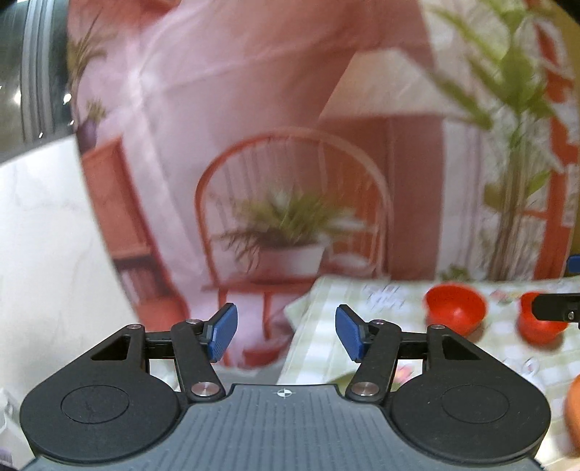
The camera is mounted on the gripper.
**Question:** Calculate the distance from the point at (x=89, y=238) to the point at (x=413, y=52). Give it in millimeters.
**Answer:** 993

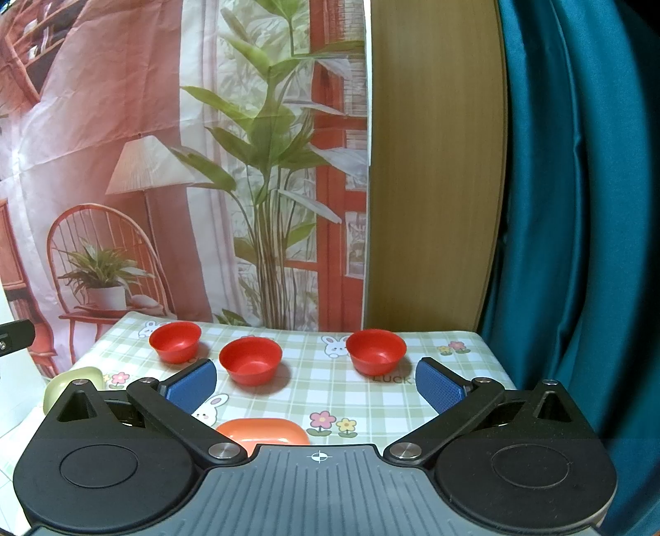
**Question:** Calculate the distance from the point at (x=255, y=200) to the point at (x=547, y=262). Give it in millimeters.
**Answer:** 637

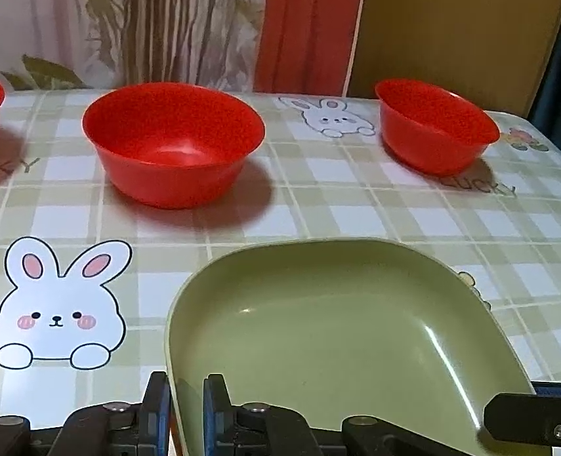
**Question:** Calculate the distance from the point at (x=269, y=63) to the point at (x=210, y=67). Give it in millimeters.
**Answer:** 65

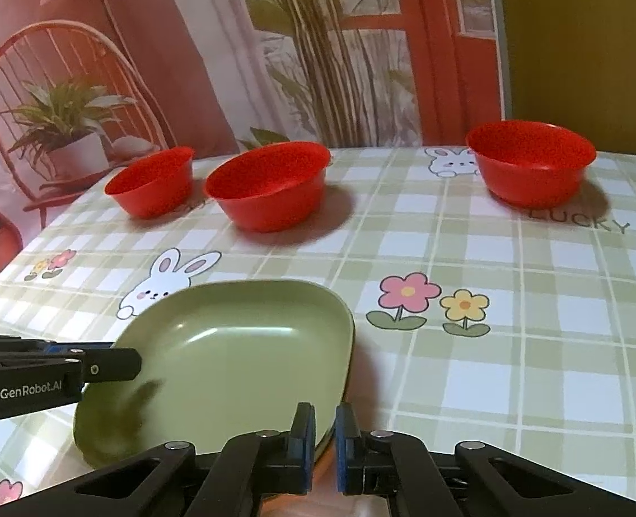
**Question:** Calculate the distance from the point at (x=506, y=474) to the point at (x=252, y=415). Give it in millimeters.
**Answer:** 139

